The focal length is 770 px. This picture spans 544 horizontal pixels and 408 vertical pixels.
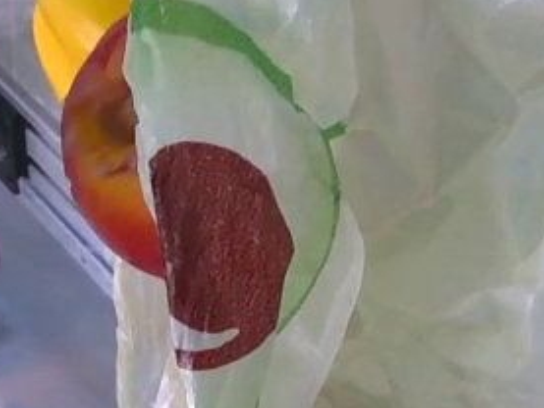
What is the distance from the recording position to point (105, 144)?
0.522 feet

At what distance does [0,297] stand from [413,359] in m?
0.66

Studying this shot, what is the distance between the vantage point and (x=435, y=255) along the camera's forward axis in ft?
0.46

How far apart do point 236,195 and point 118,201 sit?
75mm

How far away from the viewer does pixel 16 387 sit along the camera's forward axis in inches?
31.88

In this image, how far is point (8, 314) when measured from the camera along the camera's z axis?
73.0 centimetres

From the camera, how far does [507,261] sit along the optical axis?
140 millimetres

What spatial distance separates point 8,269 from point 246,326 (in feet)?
2.07

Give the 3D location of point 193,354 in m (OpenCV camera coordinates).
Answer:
(-0.009, 0.017, 0.088)

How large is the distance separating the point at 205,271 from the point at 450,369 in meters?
0.07

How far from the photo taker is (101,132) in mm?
160

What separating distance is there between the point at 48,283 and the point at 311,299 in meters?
0.55

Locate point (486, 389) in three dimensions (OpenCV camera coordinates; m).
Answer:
(0.039, 0.034, 0.138)

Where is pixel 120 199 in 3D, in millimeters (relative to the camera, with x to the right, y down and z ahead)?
(-31, -1, 160)

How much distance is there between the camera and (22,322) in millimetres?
704

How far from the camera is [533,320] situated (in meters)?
0.13

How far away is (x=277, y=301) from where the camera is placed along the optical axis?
0.09m

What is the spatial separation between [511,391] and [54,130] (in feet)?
1.38
